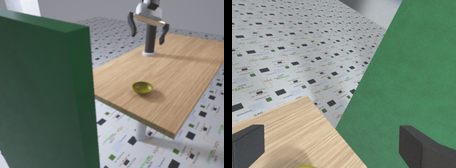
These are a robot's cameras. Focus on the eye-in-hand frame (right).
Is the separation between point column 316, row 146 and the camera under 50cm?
yes
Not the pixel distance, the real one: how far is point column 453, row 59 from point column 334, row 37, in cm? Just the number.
259.2
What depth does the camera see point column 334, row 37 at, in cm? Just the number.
282.7
